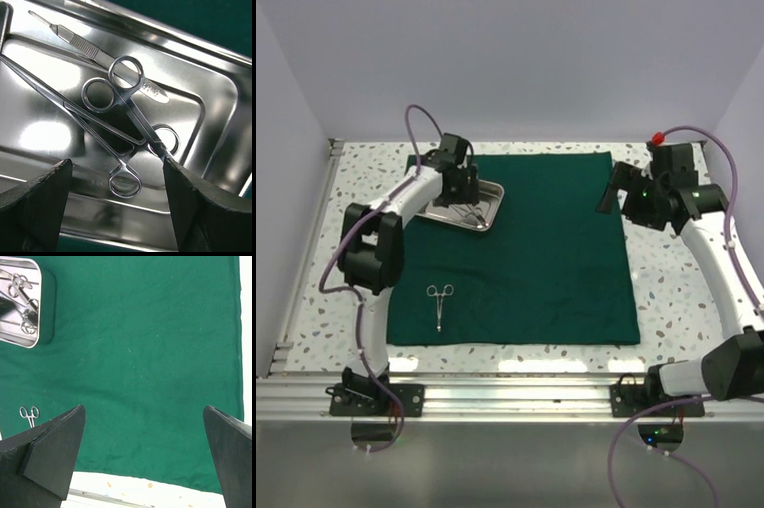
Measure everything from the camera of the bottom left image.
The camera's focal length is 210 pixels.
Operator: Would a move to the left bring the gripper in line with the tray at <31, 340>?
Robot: yes
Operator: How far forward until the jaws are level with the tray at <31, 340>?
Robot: 283mm more.
